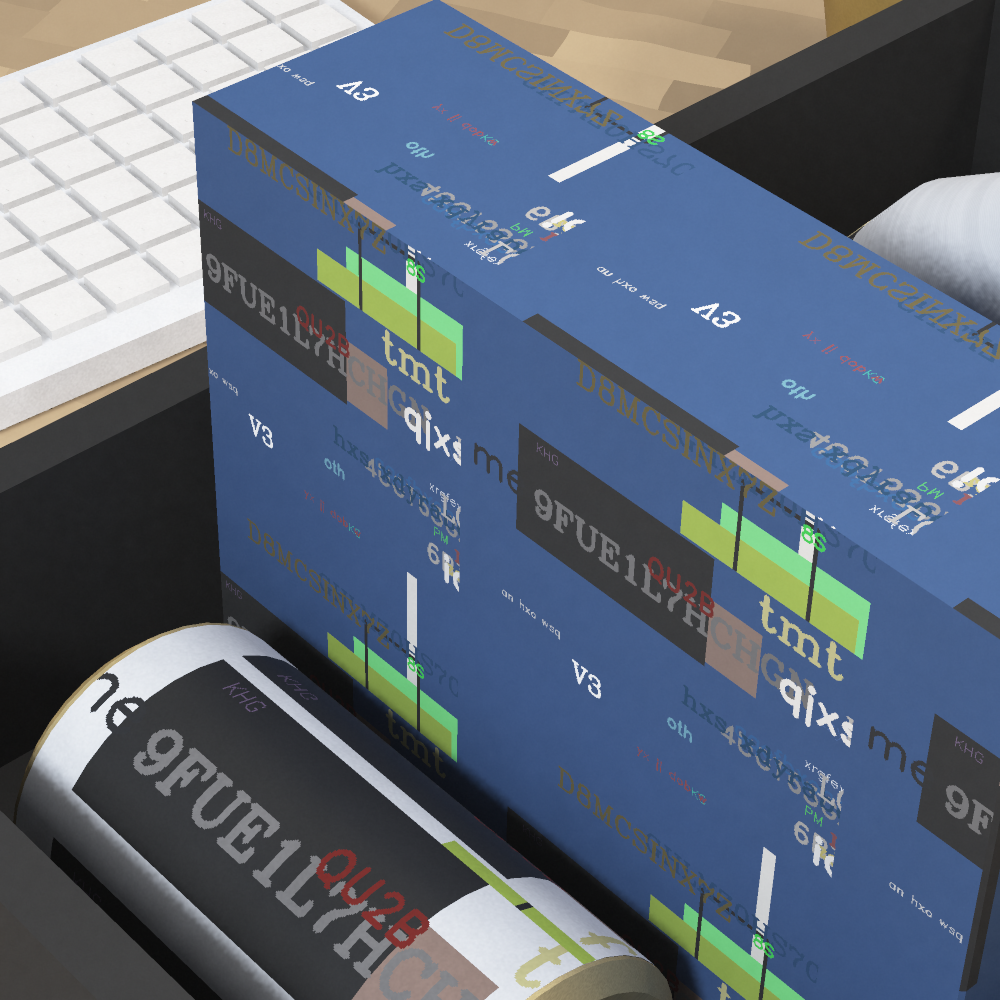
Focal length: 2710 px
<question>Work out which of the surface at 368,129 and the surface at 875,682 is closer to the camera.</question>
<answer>The surface at 875,682</answer>
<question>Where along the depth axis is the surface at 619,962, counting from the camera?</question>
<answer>467 mm</answer>
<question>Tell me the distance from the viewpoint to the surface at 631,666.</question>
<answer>466 mm</answer>
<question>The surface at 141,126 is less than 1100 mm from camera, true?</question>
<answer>Yep</answer>
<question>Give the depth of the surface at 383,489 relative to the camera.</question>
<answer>505 mm</answer>
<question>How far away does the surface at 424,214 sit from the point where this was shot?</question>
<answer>471 mm</answer>
